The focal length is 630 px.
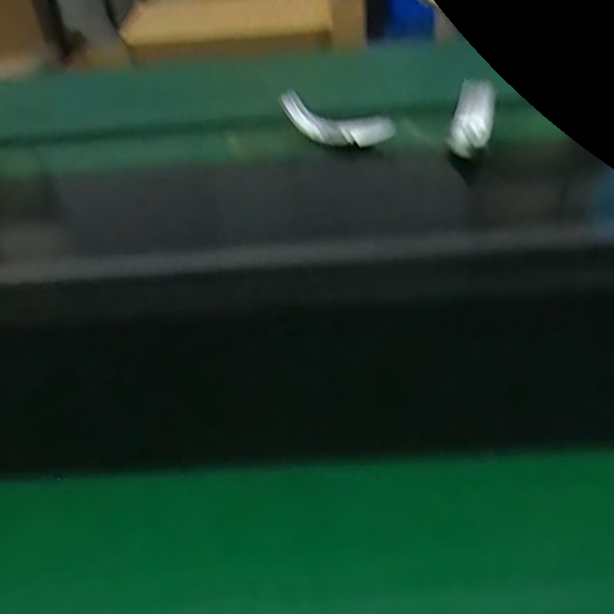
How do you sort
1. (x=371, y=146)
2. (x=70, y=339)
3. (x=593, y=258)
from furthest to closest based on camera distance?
(x=70, y=339) > (x=593, y=258) > (x=371, y=146)

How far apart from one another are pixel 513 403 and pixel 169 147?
3.261 feet

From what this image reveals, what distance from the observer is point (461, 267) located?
1.184m

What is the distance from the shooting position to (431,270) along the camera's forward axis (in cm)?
116.5

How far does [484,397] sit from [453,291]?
259 millimetres

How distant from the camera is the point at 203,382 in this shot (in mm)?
1391

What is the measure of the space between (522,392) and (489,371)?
9.7 centimetres

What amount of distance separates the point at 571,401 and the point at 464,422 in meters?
0.234

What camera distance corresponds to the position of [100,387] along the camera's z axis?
152.2 cm

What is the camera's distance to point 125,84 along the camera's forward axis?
125.3 cm

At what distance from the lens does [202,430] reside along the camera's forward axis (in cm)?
153.0

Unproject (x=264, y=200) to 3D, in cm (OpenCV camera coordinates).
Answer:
(-9.5, -23.9, 140.6)

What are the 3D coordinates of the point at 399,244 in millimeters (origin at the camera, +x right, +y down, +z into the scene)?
(106, -71, 720)

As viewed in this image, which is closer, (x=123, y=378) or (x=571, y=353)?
(x=571, y=353)

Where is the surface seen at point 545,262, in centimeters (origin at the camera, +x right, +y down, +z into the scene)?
(46.3, -8.7, 121.7)

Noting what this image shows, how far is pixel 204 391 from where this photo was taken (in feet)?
4.712

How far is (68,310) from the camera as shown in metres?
1.274

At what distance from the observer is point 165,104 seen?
51.03 inches

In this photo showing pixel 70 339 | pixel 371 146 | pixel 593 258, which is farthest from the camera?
pixel 70 339

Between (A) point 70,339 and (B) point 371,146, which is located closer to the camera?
(B) point 371,146

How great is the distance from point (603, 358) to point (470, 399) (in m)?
0.292

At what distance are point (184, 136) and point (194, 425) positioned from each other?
2.273ft

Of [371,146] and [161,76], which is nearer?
[371,146]
